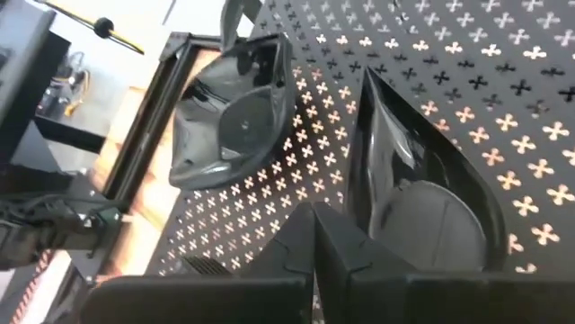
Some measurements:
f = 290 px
### distance the teardrop plate near column 431, row 207 and pixel column 110, row 226
Options: 24.0 cm | 50.2 cm
50.2 cm

### distance pixel column 389, row 215 and pixel column 214, row 179
Options: 5.0 cm | 19.2 cm | 9.8 cm
9.8 cm

### distance pixel column 173, row 77 and pixel column 476, row 105
Options: 67.8 cm | 47.9 cm
47.9 cm

### distance pixel column 42, row 306 and pixel column 70, row 94
Options: 569.3 cm | 184.3 cm | 323.9 cm | 1000.6 cm
323.9 cm

### The teardrop plate near column 431, row 207 is how far from the camera?
Options: 26.0 cm | 7.2 cm | 16.9 cm | 11.0 cm
11.0 cm

### i need the depth for pixel column 42, row 306
Options: 99.2 cm | 55.8 cm | 176.3 cm
55.8 cm

